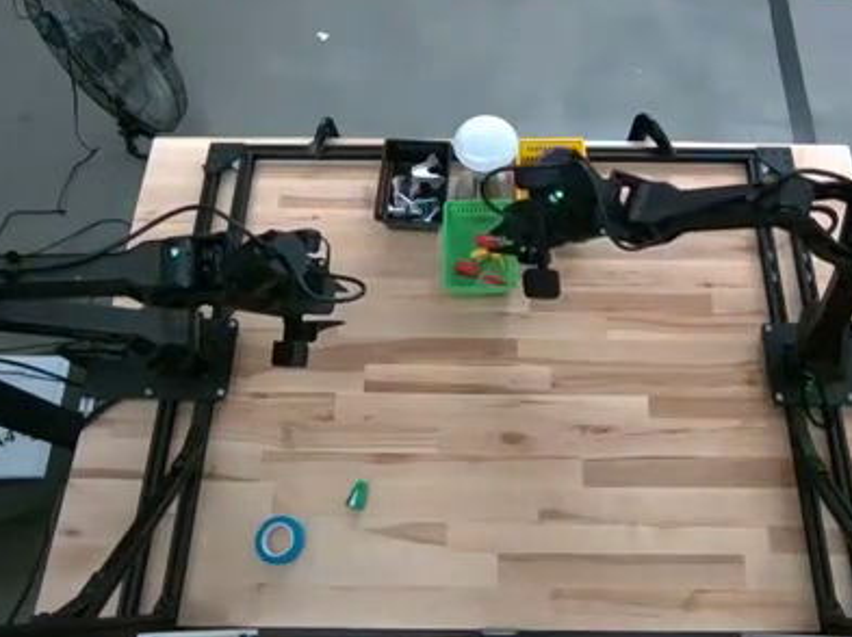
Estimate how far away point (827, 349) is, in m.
0.899
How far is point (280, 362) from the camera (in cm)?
88.2
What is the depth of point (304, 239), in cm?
90.3
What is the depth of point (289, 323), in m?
0.898
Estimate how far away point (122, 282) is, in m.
0.744
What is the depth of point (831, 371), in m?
0.929
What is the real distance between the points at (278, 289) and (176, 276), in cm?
13.5
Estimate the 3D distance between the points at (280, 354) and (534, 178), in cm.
41.2
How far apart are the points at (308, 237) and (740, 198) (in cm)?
53.2
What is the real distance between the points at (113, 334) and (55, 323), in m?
0.067
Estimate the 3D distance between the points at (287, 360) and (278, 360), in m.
0.017
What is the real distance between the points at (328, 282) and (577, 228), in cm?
32.5
